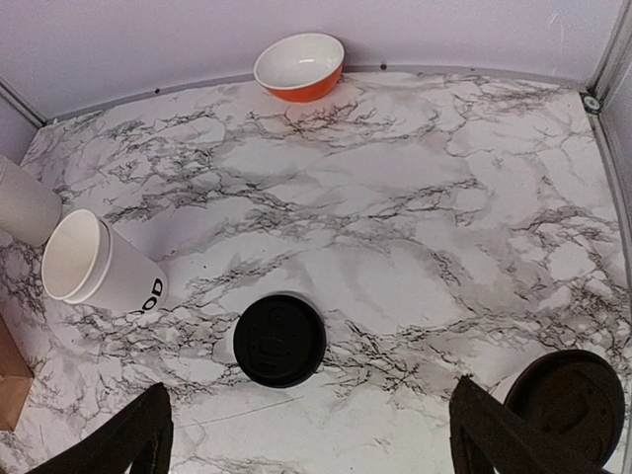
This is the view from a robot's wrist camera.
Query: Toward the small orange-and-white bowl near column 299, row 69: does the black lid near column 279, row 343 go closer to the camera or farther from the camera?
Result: farther
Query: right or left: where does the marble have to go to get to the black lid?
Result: left
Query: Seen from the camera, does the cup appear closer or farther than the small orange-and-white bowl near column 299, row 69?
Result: closer
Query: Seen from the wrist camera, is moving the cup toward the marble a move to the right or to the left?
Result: right
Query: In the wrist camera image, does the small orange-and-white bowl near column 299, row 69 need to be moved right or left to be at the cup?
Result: left
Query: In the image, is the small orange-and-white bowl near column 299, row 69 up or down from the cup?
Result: up
